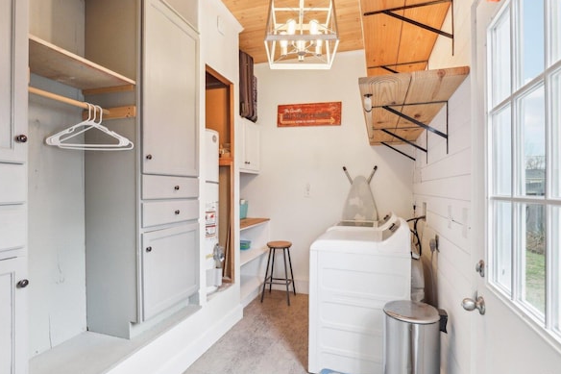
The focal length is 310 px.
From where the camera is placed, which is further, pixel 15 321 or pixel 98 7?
pixel 98 7

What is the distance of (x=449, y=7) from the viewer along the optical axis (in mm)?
1484

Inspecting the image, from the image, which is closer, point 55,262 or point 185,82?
point 55,262

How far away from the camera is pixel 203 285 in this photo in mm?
2348

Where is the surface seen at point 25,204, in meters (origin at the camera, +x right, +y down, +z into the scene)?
(-0.97, 0.07, 1.16)

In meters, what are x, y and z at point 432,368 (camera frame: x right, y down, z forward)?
(0.78, 0.93, 1.59)

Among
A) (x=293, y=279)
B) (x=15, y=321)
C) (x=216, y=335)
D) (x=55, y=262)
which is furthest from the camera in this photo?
(x=293, y=279)

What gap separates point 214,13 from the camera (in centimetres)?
252

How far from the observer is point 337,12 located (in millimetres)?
2864

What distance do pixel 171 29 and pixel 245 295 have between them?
258 centimetres

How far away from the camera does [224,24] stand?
8.81 feet

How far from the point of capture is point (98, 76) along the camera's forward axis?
161cm

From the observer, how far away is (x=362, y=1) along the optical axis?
52.3 inches

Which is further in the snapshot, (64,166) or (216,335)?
(216,335)

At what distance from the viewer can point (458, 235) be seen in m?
1.48

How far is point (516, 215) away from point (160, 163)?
5.70 feet

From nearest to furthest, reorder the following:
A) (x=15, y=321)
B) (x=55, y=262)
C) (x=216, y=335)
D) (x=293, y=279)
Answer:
(x=15, y=321) → (x=55, y=262) → (x=216, y=335) → (x=293, y=279)

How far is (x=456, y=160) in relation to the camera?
4.96 feet

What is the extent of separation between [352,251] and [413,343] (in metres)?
0.60

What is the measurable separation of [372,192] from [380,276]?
1.78 metres

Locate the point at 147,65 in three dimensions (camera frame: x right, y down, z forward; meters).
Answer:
(-0.78, -0.71, 1.77)

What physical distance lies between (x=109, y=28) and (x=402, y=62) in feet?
6.14

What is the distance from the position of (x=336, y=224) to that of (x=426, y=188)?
116 cm
